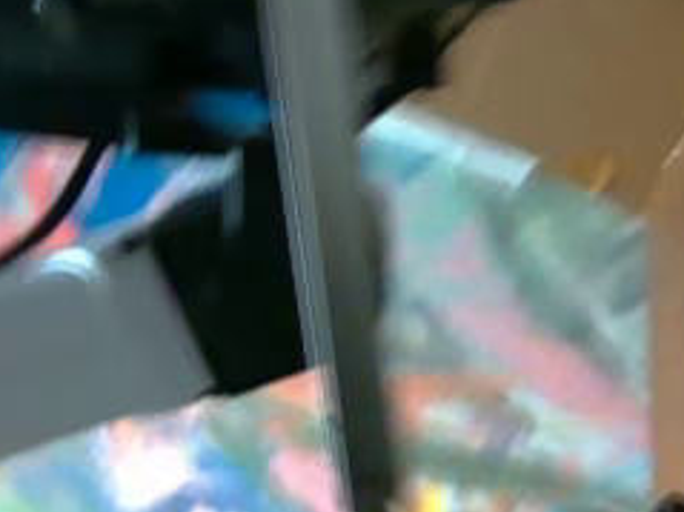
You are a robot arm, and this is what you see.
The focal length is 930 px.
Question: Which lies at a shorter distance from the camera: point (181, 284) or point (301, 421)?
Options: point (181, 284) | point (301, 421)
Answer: point (181, 284)

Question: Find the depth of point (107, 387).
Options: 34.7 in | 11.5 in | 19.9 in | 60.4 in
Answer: 11.5 in

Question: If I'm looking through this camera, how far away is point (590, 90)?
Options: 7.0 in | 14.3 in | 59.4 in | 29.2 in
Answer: 29.2 in

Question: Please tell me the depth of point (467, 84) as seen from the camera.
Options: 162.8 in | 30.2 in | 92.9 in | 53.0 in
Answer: 30.2 in

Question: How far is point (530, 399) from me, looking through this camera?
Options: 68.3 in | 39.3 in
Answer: 39.3 in

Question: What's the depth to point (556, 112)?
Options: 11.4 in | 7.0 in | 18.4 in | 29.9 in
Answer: 29.9 in

